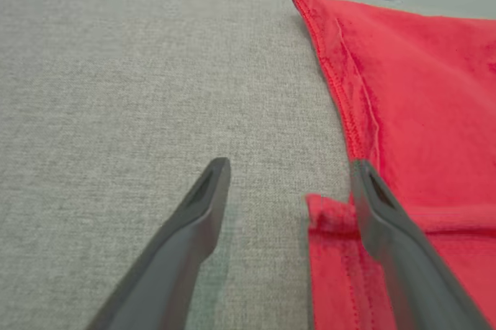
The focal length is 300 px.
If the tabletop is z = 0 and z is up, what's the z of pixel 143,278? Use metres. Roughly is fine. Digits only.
0.05
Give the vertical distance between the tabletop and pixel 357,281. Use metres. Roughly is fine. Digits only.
0.00
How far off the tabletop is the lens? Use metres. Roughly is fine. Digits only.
0.12
